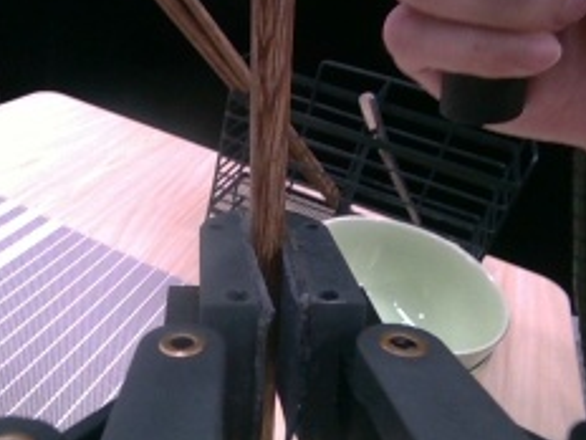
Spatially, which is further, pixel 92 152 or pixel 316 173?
pixel 92 152

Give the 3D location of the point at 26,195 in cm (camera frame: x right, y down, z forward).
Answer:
(-22.7, -2.1, 43.8)

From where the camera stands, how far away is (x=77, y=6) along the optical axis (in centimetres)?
126.0

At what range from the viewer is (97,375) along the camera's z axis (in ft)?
1.017

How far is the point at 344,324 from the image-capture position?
0.078 meters

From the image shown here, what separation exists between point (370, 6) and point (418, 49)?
0.944 meters

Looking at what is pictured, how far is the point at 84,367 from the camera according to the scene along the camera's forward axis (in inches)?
12.26

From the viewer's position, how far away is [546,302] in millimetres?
518

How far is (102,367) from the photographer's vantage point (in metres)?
0.316

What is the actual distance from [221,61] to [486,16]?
0.818 feet

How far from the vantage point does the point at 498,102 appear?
0.555 feet

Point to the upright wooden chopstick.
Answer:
[271, 110]

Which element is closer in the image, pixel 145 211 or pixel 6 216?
pixel 6 216

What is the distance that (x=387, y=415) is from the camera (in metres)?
0.063

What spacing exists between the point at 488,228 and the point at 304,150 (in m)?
0.141

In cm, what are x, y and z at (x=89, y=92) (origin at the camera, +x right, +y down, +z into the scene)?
(-52.9, -33.3, 136.4)

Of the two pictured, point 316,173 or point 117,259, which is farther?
point 316,173

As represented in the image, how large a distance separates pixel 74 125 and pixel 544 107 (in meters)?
0.508
